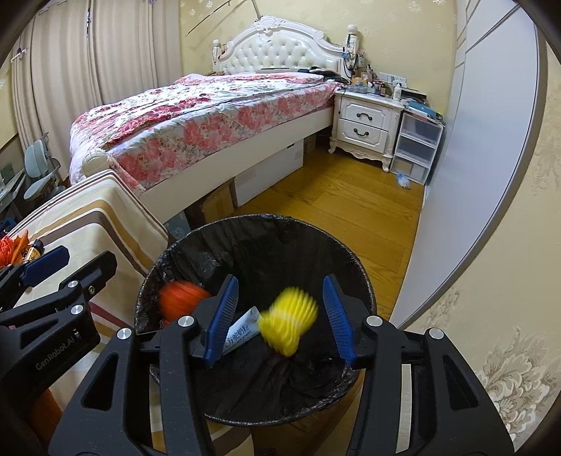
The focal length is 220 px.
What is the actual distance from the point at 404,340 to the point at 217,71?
10.474ft

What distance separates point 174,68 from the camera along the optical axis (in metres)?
2.227

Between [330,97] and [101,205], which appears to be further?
[330,97]

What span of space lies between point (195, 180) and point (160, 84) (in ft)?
8.621

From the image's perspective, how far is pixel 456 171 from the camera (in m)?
0.579

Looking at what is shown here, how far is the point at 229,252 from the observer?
308mm

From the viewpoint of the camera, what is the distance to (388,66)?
1.335 metres

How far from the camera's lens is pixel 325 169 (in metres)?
1.553

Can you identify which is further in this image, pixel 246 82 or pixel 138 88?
pixel 138 88

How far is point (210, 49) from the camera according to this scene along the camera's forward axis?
7.087ft

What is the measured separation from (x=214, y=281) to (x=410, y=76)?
2066 mm

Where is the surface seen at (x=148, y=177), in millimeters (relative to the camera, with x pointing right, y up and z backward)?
(-466, 171, -641)

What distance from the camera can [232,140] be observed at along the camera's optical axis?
2.953 ft

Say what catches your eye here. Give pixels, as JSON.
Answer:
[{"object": "yellow foam net", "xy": [289, 323]}, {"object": "white tube", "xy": [240, 333]}]

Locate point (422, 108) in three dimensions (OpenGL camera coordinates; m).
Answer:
(1.015, 0.849, -1.138)

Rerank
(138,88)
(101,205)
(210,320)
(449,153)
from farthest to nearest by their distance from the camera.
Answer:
(138,88) > (449,153) > (101,205) > (210,320)

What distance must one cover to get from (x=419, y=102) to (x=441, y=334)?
6.204ft

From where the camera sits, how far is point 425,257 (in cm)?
64.1
